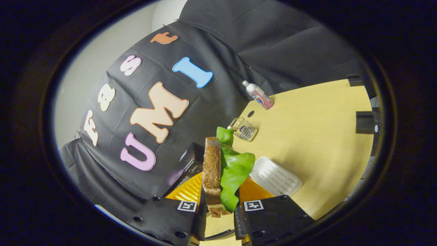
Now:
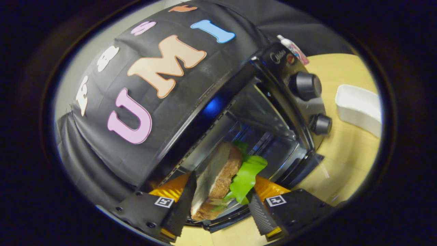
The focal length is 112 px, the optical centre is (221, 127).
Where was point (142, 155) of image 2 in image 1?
[150, 178]
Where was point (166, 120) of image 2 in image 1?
[165, 157]
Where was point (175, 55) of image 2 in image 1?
[164, 106]
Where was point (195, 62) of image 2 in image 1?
[180, 112]
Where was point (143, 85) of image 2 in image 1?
[145, 132]
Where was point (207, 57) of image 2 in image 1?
[189, 106]
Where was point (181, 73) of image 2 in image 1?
[171, 123]
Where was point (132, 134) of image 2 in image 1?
[141, 164]
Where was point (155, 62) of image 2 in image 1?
[150, 113]
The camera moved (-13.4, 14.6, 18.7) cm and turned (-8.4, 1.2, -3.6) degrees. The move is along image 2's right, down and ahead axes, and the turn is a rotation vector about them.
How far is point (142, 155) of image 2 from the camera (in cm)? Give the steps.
Same point in image 1: (150, 178)
Lens distortion: too large to triangulate
Estimated depth ≈ 51.5 cm
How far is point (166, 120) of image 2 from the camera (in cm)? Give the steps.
Same point in image 1: (165, 157)
Lens distortion: too large to triangulate
Estimated depth ≈ 50.8 cm
